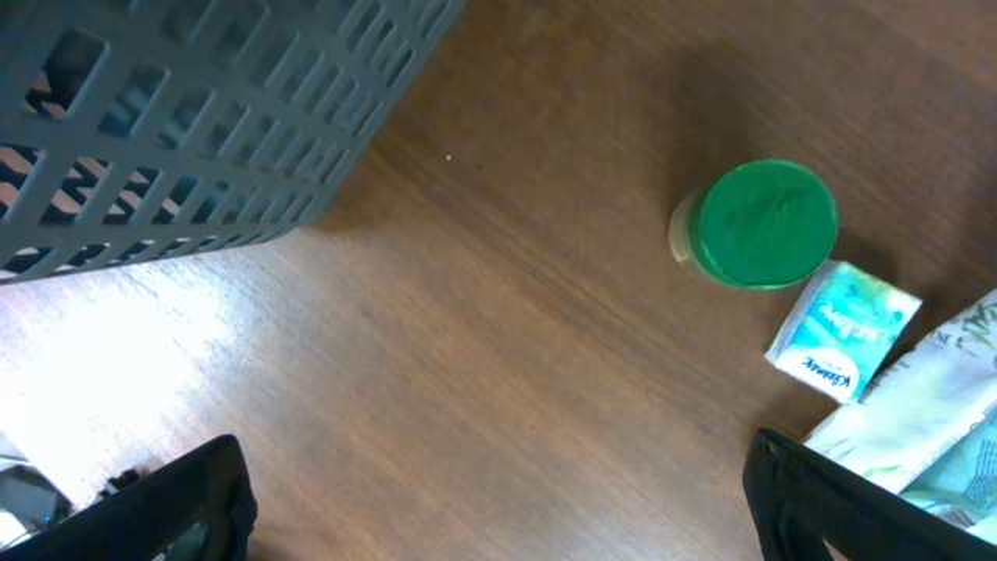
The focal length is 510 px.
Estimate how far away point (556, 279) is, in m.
0.353
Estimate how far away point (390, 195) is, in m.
0.368
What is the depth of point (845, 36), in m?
0.321
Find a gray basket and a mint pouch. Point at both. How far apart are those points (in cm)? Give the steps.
Gray basket: at (195, 109), depth ≈ 18.2 cm
Mint pouch: at (852, 310), depth ≈ 29.6 cm
Gap in the image plane ≈ 32.9 cm
Depth gap = 29.6 - 18.2 = 11.4 cm
Total distance = √(gap in the image plane² + depth gap²) = √(32.9² + 11.4²) = 34.8 cm
